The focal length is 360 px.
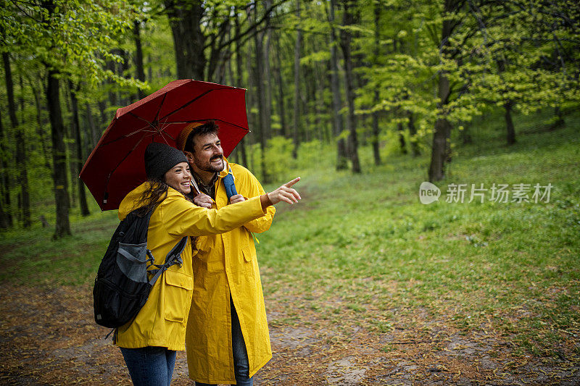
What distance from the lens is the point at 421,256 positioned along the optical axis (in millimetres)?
6574

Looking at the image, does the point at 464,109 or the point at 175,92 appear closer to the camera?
the point at 175,92

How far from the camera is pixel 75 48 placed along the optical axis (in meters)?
4.97

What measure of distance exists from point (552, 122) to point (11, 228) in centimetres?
2507

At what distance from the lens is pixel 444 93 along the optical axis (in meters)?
12.0

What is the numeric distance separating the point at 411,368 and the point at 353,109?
52.6 feet

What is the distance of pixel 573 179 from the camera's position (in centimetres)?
948

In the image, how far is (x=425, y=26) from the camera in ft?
44.3

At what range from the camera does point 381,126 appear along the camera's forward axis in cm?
2148

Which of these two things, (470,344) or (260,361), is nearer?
(260,361)

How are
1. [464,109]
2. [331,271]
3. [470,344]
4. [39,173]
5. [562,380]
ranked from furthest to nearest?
[39,173]
[464,109]
[331,271]
[470,344]
[562,380]

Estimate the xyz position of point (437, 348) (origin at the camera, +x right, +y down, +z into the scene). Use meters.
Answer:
(1.55, 1.64, 3.82)

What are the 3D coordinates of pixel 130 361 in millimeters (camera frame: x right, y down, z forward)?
(-847, 895, 1927)

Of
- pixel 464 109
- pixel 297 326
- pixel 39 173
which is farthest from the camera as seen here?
pixel 39 173

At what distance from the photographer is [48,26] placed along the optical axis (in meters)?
4.77

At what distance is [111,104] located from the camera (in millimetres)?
18500

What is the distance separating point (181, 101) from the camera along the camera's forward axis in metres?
2.48

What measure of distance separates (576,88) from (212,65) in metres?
8.33

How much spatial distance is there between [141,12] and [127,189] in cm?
616

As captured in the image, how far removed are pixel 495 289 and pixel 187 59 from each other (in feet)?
25.1

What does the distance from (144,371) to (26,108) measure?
2100 cm

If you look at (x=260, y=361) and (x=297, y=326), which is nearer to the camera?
(x=260, y=361)

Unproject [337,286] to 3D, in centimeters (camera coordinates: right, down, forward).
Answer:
(80, 157, 610)
